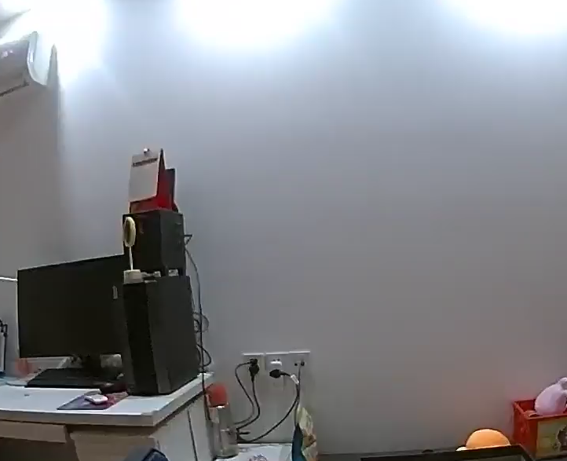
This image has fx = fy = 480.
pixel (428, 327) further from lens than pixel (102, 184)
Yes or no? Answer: no
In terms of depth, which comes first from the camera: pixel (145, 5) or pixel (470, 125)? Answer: pixel (470, 125)
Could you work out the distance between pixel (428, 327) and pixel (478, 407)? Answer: about 0.35 meters
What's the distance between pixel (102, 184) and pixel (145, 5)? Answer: about 0.82 meters
